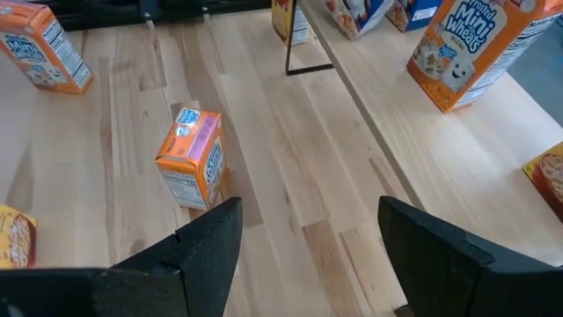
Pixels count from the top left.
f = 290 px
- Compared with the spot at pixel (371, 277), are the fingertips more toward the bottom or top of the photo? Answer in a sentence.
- The fingertips are nearer the top of the photo than the spot at pixel (371, 277).
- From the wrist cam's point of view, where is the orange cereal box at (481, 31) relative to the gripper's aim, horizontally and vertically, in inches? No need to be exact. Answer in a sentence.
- The offset is 6 inches right and 3 inches up.
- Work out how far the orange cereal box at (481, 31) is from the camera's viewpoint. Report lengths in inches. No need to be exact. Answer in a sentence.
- It's roughly 9 inches from the lens.
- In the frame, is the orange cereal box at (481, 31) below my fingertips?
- No.
